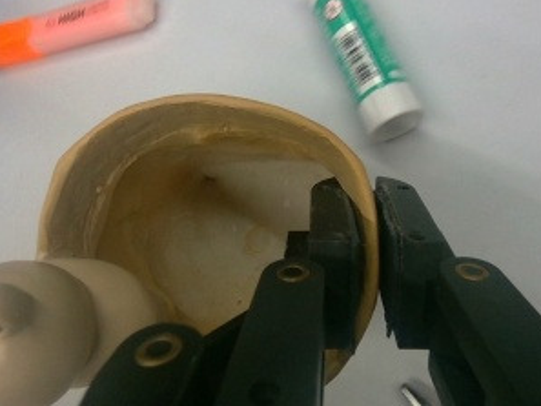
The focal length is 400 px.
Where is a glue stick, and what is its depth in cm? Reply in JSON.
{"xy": [388, 104], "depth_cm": 15.8}
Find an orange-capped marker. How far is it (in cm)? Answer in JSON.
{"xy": [115, 13], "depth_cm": 22.6}
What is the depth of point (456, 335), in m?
0.063
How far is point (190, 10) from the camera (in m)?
0.230
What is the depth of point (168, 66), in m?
0.226
